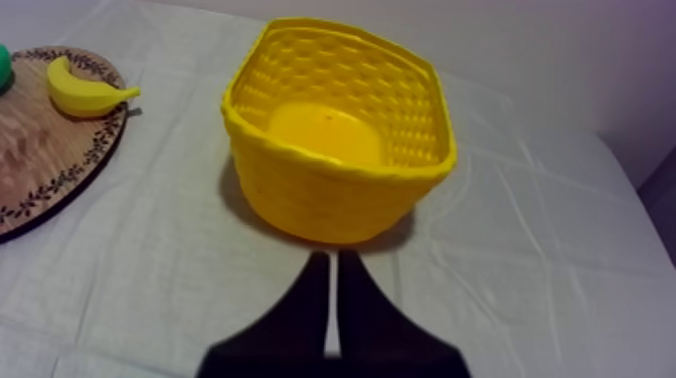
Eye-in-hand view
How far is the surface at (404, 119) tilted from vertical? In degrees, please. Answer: 17 deg
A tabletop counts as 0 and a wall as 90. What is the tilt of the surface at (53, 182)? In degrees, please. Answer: 7 deg
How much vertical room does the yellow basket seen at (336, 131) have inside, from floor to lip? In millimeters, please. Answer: 103 millimetres
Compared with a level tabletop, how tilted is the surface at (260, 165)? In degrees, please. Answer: 81 deg
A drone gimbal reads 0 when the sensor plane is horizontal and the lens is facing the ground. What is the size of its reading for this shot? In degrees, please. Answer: 45 deg
